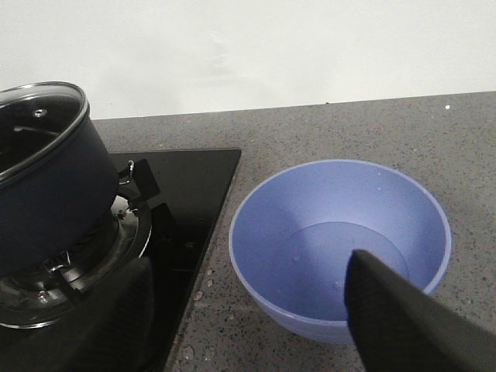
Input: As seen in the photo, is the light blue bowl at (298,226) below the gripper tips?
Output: no
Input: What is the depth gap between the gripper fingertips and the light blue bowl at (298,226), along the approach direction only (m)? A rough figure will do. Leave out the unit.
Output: 0.20
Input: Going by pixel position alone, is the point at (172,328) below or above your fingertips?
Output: below
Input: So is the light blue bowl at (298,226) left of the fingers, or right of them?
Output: right
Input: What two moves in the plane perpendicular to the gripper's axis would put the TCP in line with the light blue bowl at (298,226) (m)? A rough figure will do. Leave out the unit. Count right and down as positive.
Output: [0.05, 0.09]
